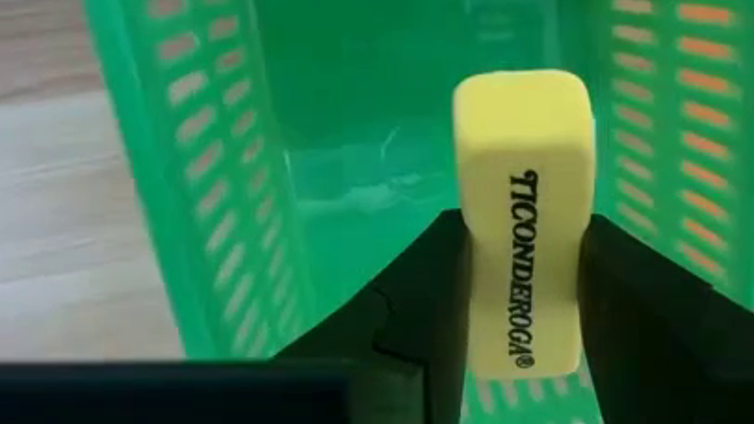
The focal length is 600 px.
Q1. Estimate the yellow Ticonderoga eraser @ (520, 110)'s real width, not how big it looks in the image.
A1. Around 1.9 centimeters.

